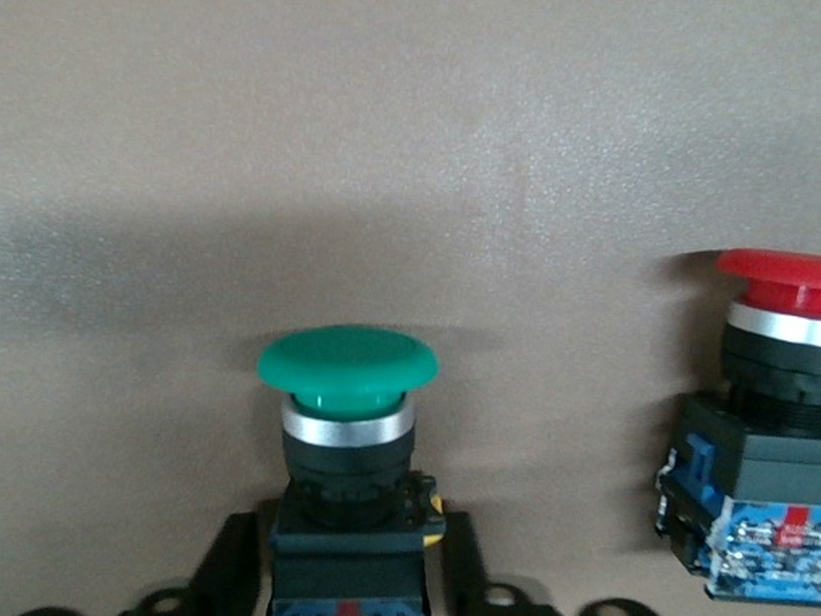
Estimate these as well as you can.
Give me the width of the green-capped button at (344, 371), please.
A. 4 centimeters B. 6 centimeters
A. 4 centimeters
